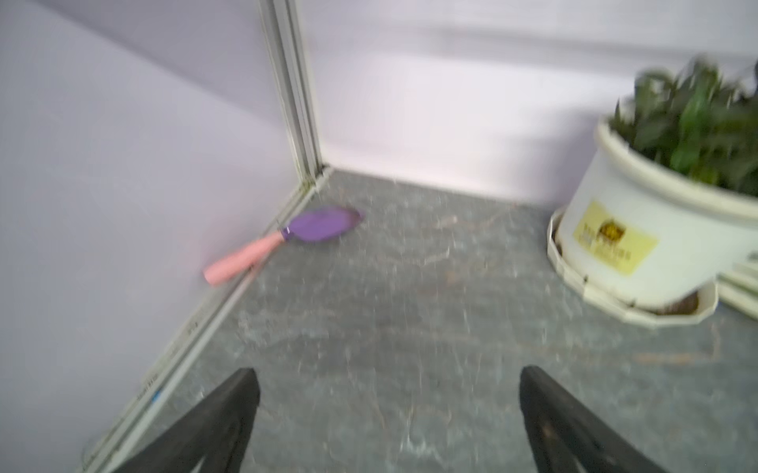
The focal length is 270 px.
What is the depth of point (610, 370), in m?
0.247
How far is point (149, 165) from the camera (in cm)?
24.2
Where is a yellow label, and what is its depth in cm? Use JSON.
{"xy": [617, 243], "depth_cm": 25.4}
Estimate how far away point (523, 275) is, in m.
0.317
